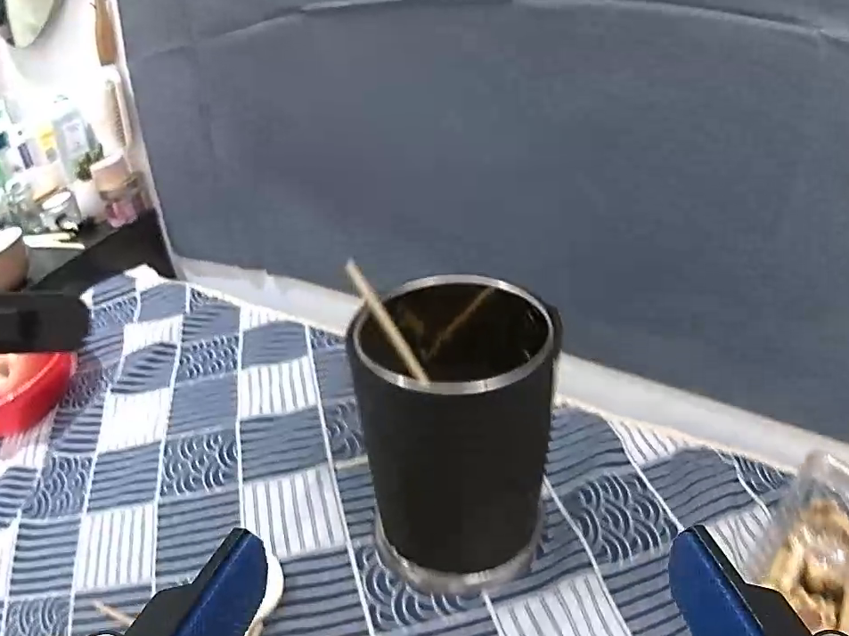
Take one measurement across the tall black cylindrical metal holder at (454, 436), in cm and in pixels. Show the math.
Actual size ≈ 19.0 cm
Edges: (454, 275), (454, 591)
Apparent size = 591 - 275 = 316 px
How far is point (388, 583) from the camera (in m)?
0.333
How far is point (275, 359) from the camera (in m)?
0.517
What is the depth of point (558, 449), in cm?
41.6
